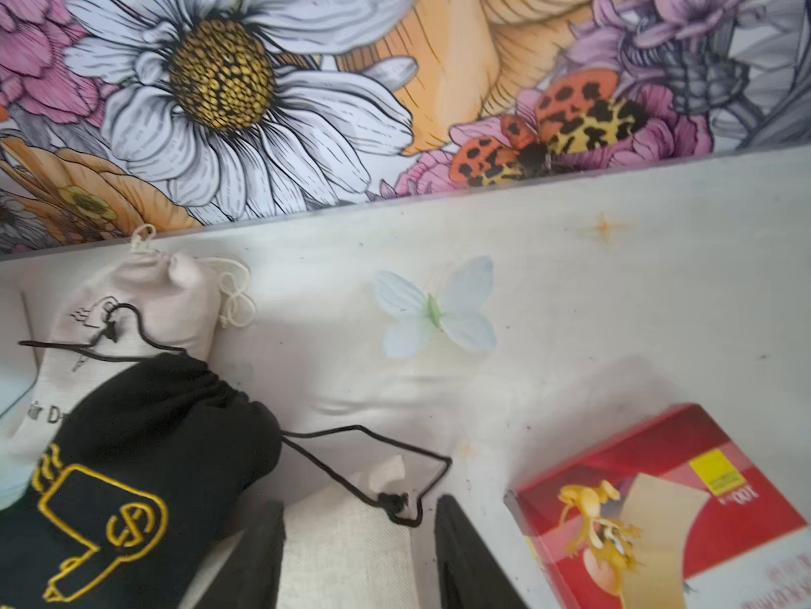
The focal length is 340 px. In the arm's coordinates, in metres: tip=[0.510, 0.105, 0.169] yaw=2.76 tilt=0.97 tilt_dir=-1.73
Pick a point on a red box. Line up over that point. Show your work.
Red box: pixel (657, 501)
Spot straight below the gripper: (428, 509)
Offset right in the picture: about 0.116 m
Offset up in the picture: about 0.004 m
Picture right, in the arm's axes = (cos(yaw), sin(yaw)) = (cos(2.76), sin(2.76)) = (-0.928, 0.372)
Picture up, in the arm's axes = (-sin(yaw), cos(yaw)) = (-0.372, -0.928)
Move = offset right * picture right + offset up * picture up = 0.116 * (-0.928, 0.372) + 0.004 * (-0.372, -0.928) = (-0.109, 0.039) m
Target = tip + move = (0.510, 0.105) + (-0.109, 0.039) = (0.401, 0.144) m
Distance to move = sqrt((-0.109)^2 + 0.039^2) = 0.116 m
Lined up already (within 0.02 m)? 0.116 >= 0.02, so no
